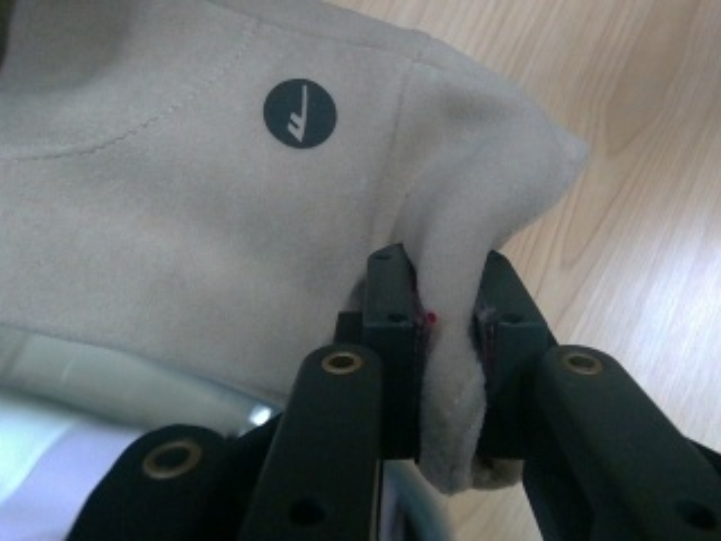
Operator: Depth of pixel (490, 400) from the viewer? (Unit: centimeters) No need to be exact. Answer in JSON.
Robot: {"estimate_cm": 8}
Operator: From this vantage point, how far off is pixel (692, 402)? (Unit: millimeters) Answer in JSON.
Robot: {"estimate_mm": 183}
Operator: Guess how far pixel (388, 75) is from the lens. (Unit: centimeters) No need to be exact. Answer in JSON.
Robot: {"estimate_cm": 14}
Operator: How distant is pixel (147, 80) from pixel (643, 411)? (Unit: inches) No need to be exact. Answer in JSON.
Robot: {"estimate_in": 6}
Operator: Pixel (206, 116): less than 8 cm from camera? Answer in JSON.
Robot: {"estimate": false}
